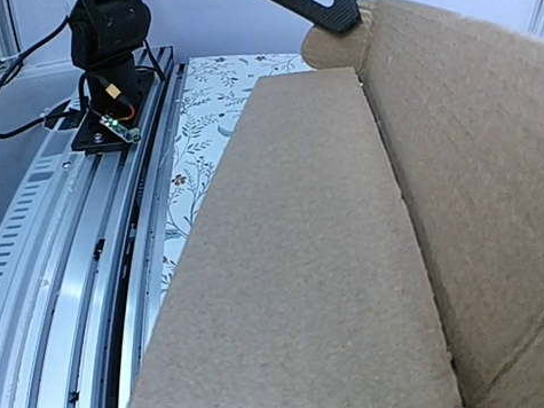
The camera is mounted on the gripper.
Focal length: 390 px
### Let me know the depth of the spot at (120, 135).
~39.4 cm

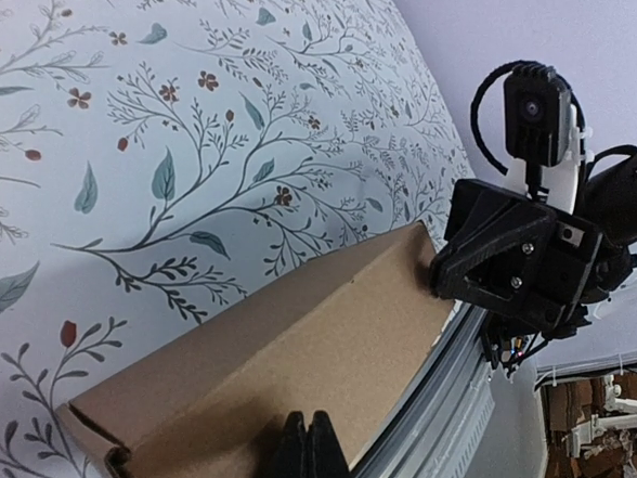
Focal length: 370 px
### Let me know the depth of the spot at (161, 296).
~17.1 cm

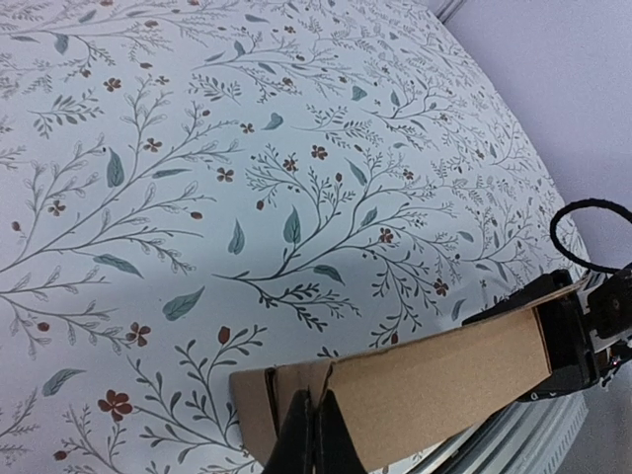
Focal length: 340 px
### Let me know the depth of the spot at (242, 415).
~17.3 cm

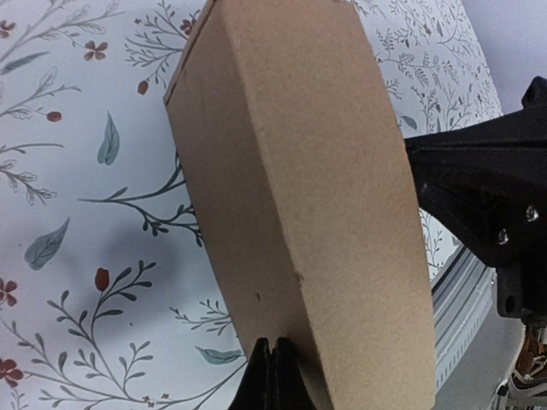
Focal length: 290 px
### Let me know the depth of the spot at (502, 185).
~7.9 cm

